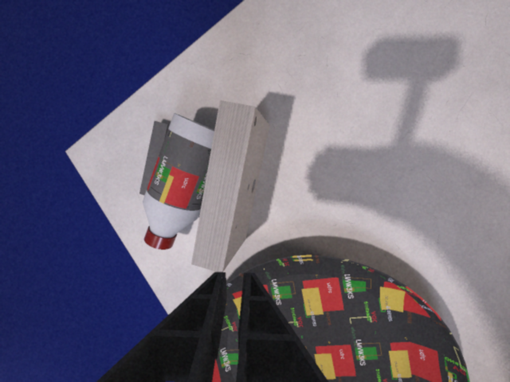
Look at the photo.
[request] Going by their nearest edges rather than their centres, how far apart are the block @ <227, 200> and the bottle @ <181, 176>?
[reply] 0.5 cm
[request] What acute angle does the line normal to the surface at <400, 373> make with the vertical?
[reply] 0°
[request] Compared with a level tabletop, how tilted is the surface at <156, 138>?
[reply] 0°
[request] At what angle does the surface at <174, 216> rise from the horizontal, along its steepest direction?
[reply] 33°
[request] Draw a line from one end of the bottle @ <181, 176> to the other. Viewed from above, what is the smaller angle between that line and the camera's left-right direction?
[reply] 66°
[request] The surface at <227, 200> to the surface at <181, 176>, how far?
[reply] 5.9 cm
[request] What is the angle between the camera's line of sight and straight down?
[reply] 13°
